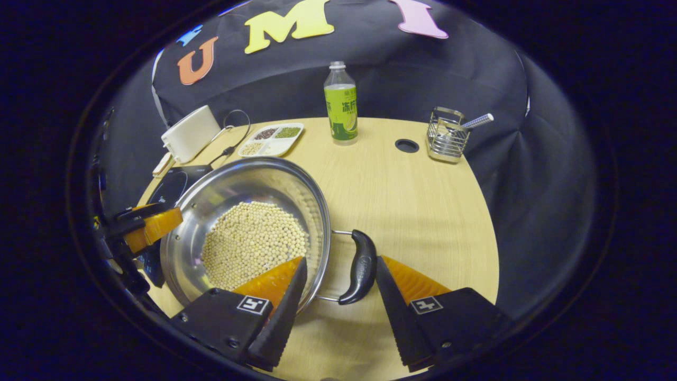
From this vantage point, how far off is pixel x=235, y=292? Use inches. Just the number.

2.6

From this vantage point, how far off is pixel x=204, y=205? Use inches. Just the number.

9.0

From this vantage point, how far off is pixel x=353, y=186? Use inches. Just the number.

11.4

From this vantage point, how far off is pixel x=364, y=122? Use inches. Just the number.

17.6

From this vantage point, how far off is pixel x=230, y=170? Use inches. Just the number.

9.3

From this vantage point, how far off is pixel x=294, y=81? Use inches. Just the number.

18.3

